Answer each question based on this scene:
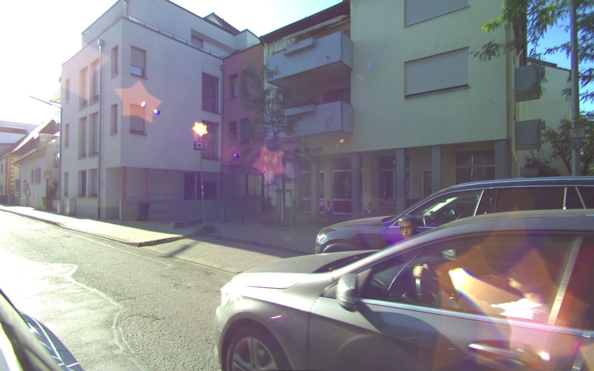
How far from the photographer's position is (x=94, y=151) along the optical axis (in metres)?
17.9

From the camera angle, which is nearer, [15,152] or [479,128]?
[479,128]

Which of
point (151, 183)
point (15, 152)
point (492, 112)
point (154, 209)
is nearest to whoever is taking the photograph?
point (492, 112)

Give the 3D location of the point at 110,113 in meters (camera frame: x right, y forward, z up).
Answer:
(-9.50, 16.11, 3.61)

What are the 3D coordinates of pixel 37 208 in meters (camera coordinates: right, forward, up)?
(-21.98, 26.66, -2.02)

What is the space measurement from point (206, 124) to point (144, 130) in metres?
4.64

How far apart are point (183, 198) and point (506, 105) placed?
17420mm

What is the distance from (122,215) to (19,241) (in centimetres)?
581

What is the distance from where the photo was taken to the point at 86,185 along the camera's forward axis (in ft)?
62.7

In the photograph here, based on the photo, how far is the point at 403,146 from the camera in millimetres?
11899

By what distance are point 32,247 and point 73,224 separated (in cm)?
786

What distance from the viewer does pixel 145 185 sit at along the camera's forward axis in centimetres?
1643

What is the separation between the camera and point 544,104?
23.1m

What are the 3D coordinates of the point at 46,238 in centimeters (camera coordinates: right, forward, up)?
(-838, 1052, -179)

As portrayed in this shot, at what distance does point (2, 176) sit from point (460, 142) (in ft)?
180

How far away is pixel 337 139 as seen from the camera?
13632 millimetres

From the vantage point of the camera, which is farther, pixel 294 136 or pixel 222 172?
pixel 222 172

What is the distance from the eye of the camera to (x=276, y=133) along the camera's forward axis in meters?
14.4

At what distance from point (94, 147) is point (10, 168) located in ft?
107

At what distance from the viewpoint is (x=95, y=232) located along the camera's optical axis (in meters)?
12.4

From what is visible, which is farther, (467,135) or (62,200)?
(62,200)

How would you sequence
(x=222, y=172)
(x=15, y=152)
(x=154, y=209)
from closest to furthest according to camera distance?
(x=154, y=209), (x=222, y=172), (x=15, y=152)

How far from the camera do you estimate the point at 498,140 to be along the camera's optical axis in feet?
33.0
